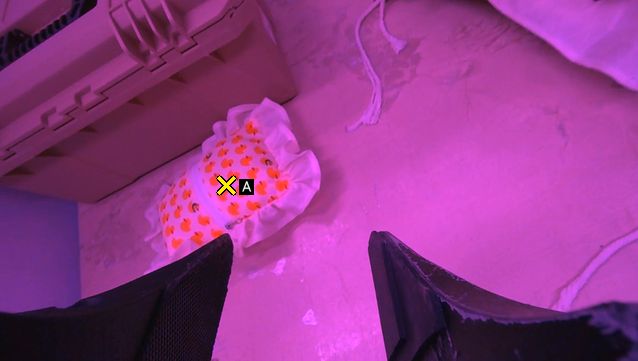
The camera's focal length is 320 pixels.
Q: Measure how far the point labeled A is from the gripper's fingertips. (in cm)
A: 25.8 centimetres
